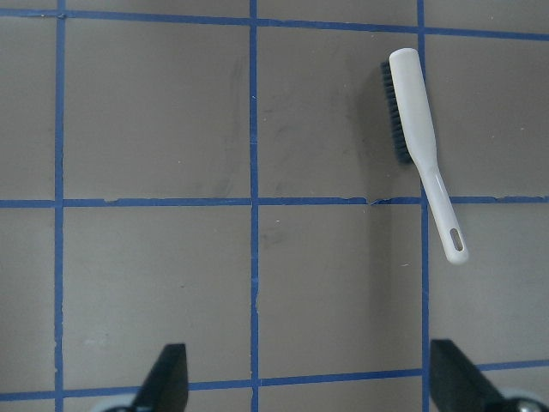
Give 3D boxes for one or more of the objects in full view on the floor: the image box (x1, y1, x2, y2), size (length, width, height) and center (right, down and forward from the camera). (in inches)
- white brush: [382, 48, 468, 264], [10.5, 1.4, 3.5], [7.5, -2.6, 19.9] in

